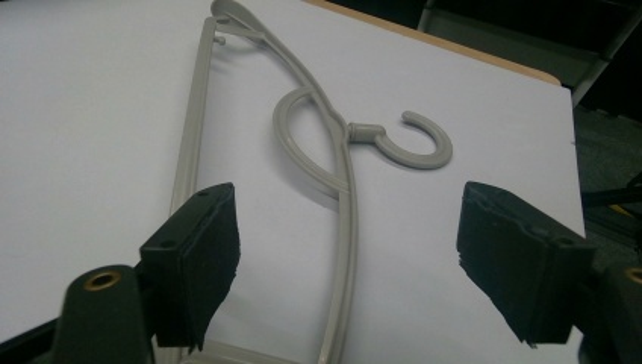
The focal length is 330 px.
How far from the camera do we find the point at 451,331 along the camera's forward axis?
15.4cm

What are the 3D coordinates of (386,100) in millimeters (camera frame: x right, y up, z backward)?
(60, 74, -295)

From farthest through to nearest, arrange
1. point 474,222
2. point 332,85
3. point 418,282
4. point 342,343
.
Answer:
1. point 332,85
2. point 418,282
3. point 342,343
4. point 474,222

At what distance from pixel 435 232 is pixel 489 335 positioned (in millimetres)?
60

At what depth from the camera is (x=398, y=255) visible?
0.180 m

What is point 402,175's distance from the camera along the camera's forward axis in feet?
0.744

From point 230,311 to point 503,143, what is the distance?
0.827 feet

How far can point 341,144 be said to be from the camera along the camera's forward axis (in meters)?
0.230

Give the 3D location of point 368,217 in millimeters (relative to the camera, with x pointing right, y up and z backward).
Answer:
(29, -21, -196)

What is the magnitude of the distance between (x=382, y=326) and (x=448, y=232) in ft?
0.250

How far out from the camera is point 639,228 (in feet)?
4.446

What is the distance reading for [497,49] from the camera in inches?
67.35

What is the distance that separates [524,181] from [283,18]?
12.46 inches

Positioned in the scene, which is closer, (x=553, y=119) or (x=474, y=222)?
(x=474, y=222)

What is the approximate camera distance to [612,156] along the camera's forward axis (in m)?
1.627

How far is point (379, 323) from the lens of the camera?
0.494 feet

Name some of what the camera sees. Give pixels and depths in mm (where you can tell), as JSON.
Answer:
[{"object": "hook", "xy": [441, 150], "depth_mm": 249}, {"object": "hanger", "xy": [333, 175]}]

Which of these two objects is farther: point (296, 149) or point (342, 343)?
point (296, 149)
